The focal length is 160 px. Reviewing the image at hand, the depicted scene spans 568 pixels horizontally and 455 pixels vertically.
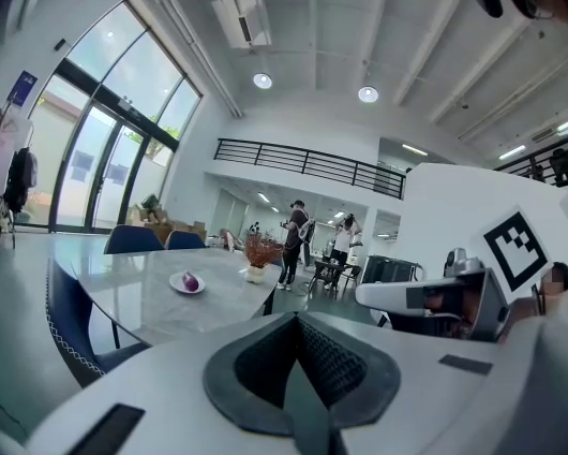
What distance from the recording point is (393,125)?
13.726 ft

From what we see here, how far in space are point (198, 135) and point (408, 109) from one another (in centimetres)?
697.8

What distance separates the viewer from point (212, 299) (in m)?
0.497

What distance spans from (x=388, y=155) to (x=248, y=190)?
5.424 meters

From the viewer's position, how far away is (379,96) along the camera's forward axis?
424.6 centimetres

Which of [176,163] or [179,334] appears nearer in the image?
[179,334]

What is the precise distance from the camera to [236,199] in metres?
6.967

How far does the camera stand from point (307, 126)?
4.652 m

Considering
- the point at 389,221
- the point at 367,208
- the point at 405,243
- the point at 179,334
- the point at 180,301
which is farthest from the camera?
the point at 389,221

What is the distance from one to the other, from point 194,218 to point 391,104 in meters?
7.689

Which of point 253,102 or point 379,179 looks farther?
point 253,102

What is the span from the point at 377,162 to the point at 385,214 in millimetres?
1605

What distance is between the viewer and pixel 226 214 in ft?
21.606

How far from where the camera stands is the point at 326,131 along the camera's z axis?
4551 millimetres

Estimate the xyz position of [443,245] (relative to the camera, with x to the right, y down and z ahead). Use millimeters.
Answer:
(2939, 307, 2232)

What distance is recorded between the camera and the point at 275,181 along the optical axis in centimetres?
454.6

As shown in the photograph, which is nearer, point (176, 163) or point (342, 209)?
point (176, 163)

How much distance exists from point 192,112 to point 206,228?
12.453 feet

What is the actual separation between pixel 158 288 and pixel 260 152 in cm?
506.2

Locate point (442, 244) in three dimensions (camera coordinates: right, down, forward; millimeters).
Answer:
(2954, 291, 2271)

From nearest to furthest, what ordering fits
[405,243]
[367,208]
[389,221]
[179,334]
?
[179,334] → [405,243] → [367,208] → [389,221]

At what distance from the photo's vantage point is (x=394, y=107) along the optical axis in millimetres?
4157

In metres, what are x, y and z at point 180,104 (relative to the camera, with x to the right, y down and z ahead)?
(-2.879, -3.399, 3.480)
